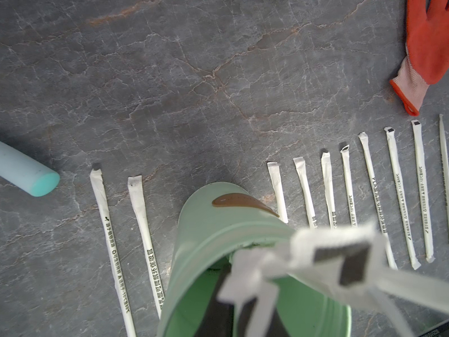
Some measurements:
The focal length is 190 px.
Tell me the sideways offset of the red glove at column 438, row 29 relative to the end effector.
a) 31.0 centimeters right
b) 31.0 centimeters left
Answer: a) 31.0 centimeters right
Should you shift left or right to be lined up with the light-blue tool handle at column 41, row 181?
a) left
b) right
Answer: a) left
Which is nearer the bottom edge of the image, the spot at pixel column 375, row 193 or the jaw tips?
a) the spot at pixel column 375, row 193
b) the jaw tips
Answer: b) the jaw tips
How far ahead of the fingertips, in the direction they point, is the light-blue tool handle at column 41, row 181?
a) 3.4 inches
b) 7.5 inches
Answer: a) 3.4 inches
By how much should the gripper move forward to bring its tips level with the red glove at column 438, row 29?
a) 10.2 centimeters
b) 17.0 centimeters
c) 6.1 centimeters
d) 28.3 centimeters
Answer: d) 28.3 centimeters
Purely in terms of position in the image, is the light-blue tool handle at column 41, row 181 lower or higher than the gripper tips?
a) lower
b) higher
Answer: b) higher
